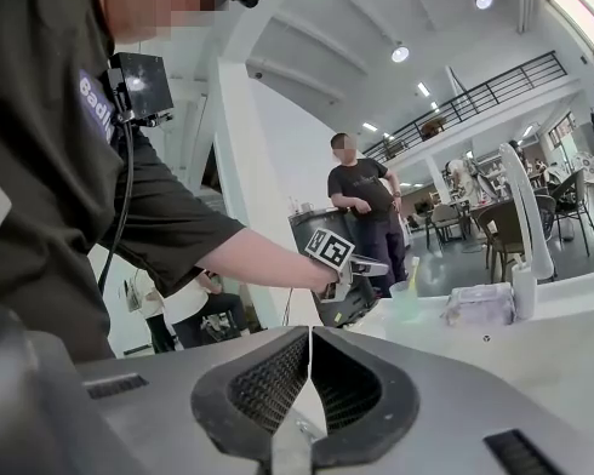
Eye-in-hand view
**The spot at (326, 144) and the spot at (291, 79): how much farther off is the second one in metres?**
1.36 meters

**From the spot at (349, 194), how far is the spot at (264, 225) in metres?**
0.79 meters

**Please compute the straight-line distance between the spot at (323, 181) and the spot at (441, 312). (Unit: metres)**
2.70 meters

**How far away from the viewer does the spot at (366, 96) sit in metres?**
5.50 meters

